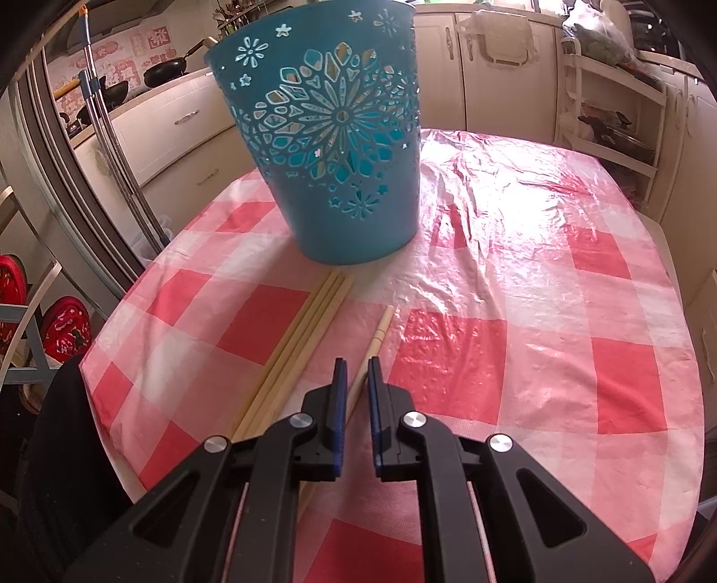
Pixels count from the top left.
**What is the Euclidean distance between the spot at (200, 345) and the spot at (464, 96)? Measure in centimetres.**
Somewhere around 113.4cm.

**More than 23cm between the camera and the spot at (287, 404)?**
no

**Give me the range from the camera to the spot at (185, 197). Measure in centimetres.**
It's about 101.7cm away.

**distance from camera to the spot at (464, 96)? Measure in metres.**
0.777m.

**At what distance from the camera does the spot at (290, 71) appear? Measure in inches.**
Somewhere near 3.3in.

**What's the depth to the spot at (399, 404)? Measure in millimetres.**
91mm from the camera.

